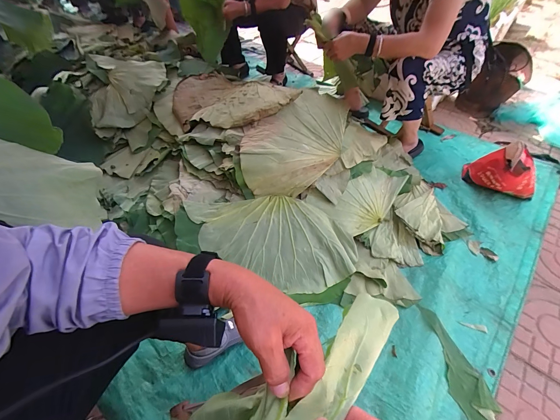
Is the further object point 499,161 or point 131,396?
point 499,161

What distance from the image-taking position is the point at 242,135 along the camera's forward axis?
3.351ft

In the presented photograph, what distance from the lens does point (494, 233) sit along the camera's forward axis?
102.6 cm

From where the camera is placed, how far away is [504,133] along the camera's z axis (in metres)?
1.412

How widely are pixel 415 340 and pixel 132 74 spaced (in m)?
1.505

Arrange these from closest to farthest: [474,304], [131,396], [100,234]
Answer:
[100,234]
[131,396]
[474,304]

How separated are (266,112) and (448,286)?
85.6cm

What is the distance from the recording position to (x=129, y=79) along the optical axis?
49.18 inches

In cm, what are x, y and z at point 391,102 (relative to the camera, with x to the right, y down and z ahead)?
(40.0, -38.6, 100.4)

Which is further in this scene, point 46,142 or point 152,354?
point 46,142

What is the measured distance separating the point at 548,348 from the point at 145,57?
6.365 feet

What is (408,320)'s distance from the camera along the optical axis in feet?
2.682

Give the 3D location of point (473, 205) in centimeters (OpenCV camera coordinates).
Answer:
(76.5, -1.7, 110.3)

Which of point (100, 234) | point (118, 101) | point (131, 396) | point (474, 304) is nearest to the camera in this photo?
point (100, 234)

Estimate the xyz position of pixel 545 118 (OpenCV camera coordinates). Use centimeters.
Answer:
(133.1, -45.7, 140.1)

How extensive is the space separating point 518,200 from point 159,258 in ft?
4.529

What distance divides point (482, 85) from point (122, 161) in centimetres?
178.9

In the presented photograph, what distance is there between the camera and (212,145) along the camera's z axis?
3.505 ft

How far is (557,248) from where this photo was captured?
3.290 ft

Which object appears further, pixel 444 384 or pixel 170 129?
pixel 170 129

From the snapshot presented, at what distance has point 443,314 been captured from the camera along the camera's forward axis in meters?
0.827

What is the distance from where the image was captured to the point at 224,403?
1.625 feet

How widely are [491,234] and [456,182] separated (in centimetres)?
26.9
